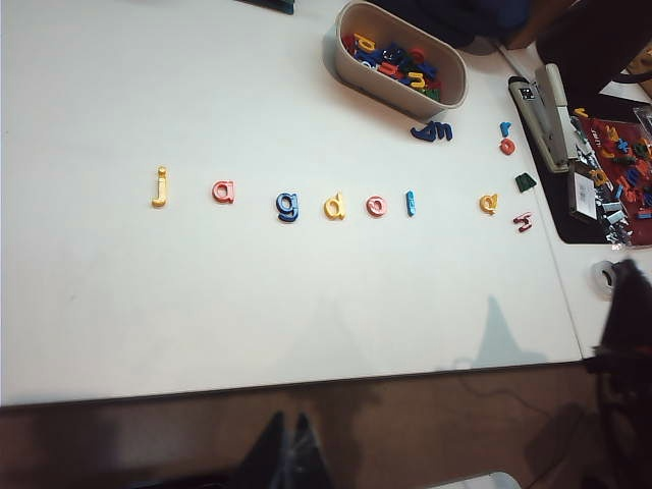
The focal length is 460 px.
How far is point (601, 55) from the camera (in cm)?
74.9
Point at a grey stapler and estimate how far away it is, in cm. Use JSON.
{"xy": [542, 104], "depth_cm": 69.7}
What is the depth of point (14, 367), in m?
0.36
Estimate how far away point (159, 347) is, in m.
0.40
